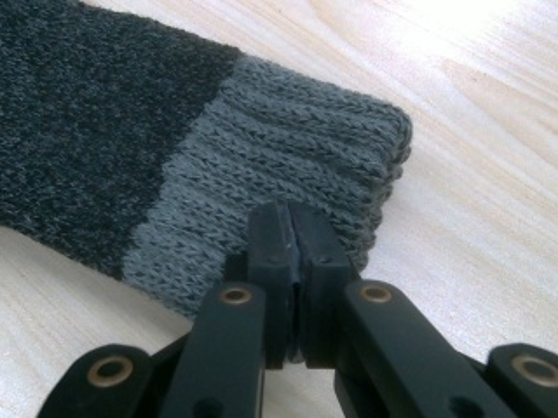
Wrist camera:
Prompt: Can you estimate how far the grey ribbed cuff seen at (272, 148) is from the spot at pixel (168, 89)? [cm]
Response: About 5.0cm.

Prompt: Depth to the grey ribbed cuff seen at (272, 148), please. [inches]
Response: About 3.8in.

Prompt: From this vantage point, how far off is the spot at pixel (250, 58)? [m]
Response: About 0.114m.

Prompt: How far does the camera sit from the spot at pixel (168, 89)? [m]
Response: About 0.123m.

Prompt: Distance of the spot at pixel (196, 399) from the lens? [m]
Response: About 0.047m.

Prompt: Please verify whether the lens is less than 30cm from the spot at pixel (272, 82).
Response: Yes.

